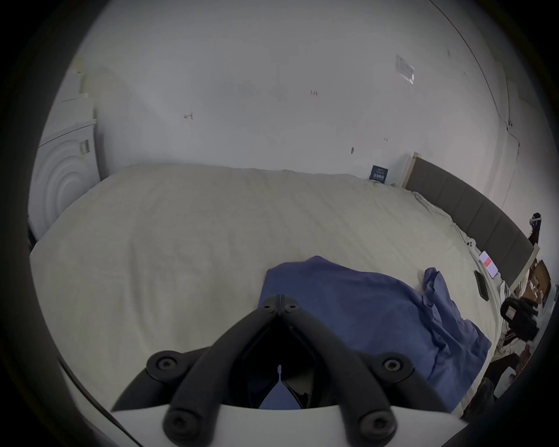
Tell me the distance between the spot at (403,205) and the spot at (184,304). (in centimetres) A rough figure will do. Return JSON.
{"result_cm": 98}
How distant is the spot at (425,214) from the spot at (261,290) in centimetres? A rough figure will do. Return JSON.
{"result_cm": 94}
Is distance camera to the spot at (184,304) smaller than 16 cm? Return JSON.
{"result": false}
